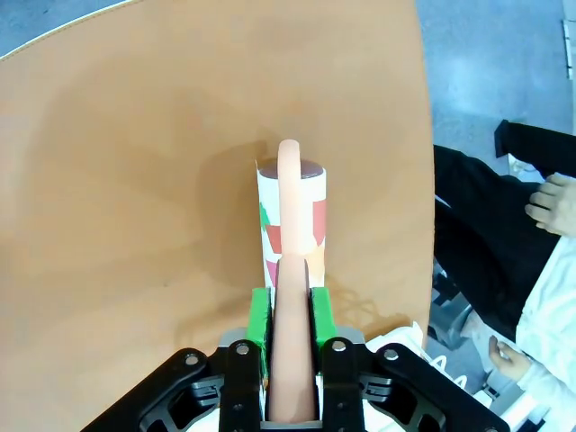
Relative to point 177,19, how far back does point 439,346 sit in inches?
Roughly 70.4 inches
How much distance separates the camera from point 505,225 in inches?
Roughly 22.6 inches
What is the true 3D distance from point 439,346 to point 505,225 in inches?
Roughly 67.9 inches
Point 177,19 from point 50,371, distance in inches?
Roughly 11.3 inches
